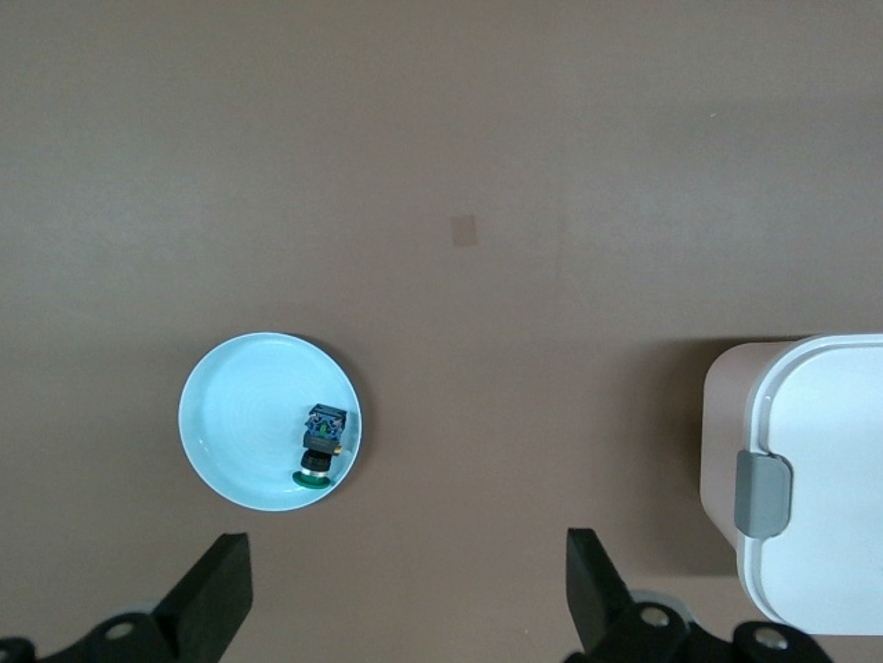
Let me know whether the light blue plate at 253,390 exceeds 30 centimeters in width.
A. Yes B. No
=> B. No
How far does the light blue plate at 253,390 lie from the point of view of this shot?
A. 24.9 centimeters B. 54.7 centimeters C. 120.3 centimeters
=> B. 54.7 centimeters
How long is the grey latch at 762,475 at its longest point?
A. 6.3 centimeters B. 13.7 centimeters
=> A. 6.3 centimeters
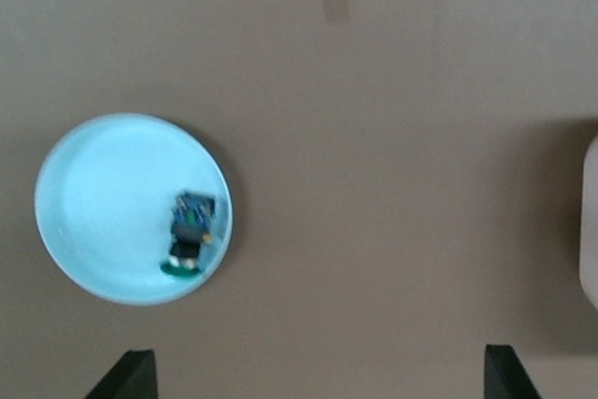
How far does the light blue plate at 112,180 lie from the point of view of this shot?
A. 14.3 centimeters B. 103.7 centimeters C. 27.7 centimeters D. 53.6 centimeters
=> D. 53.6 centimeters
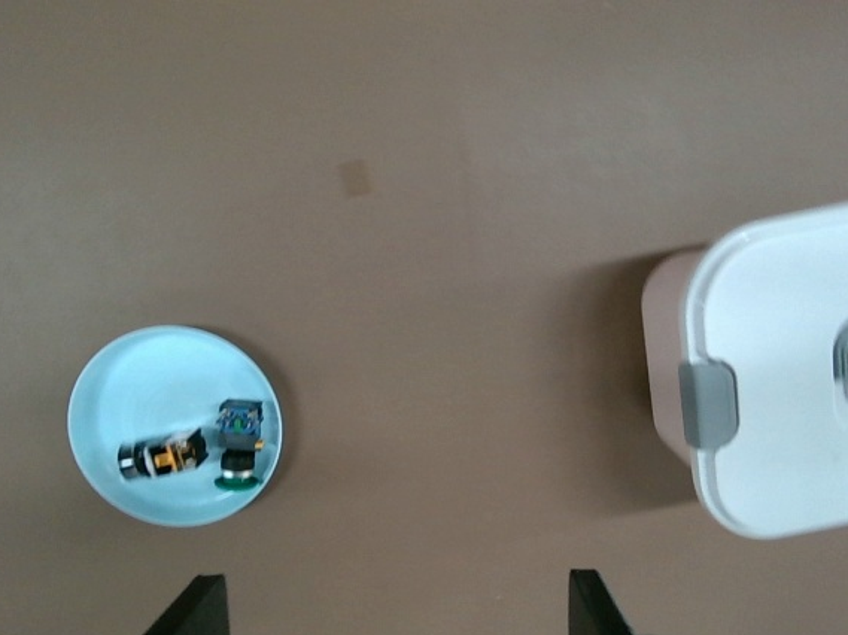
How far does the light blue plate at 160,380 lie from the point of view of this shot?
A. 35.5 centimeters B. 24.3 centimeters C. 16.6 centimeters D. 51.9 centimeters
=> D. 51.9 centimeters
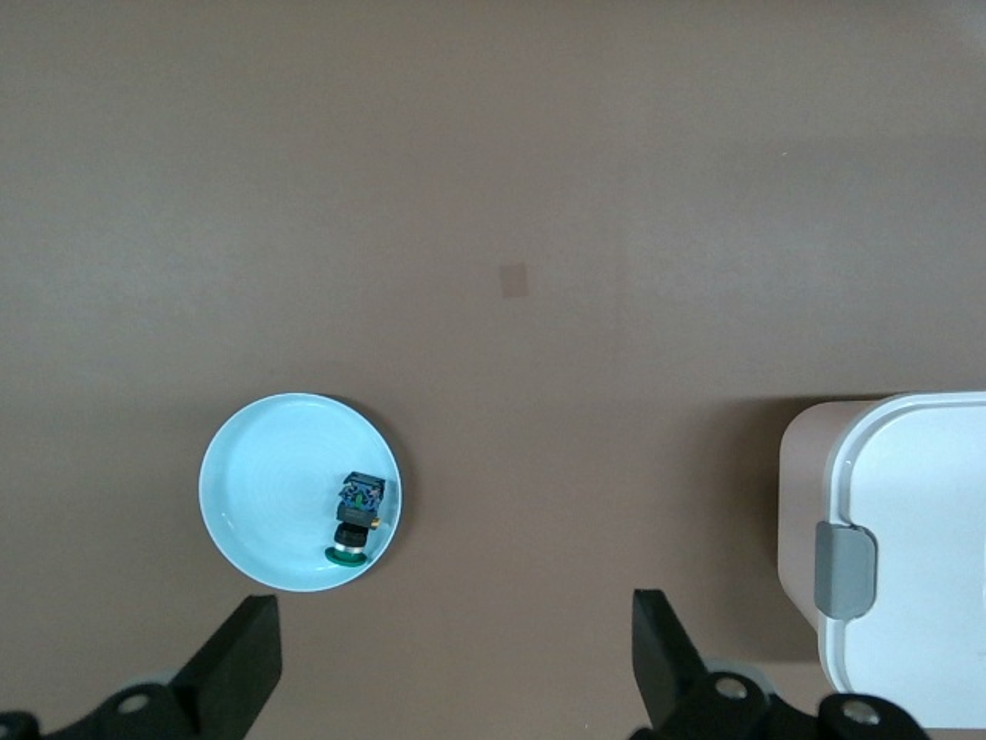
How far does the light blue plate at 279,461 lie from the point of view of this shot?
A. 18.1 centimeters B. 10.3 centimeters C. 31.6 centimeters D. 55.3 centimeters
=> D. 55.3 centimeters
